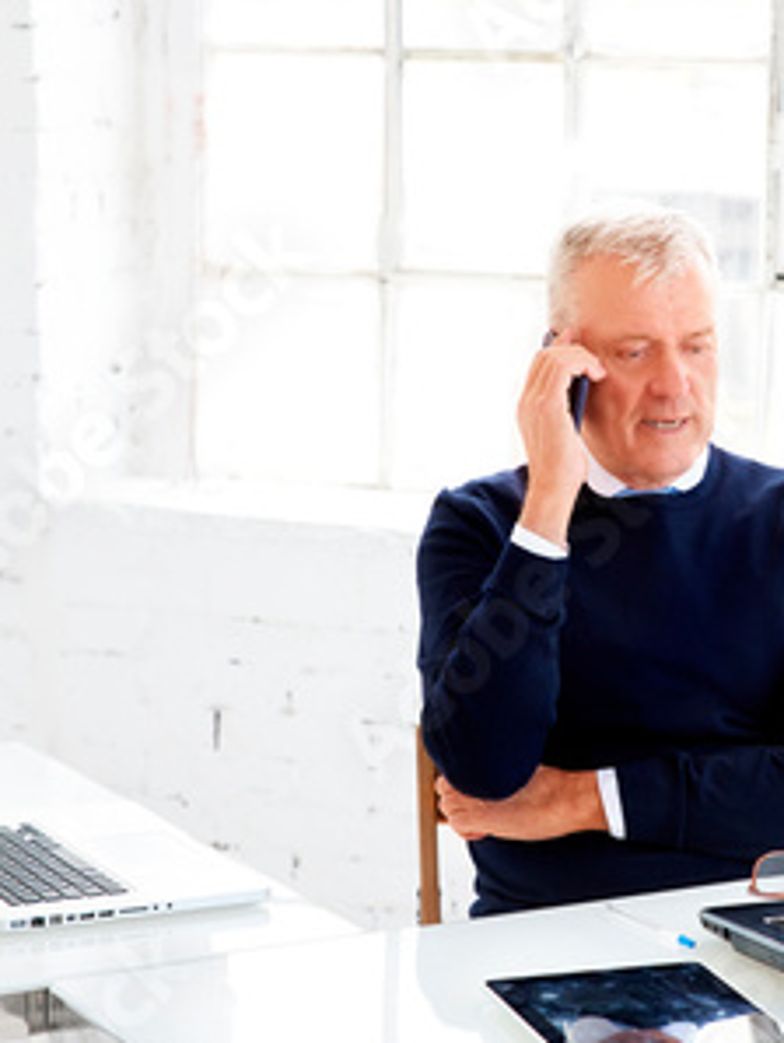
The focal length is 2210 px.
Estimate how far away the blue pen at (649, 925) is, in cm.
202.1
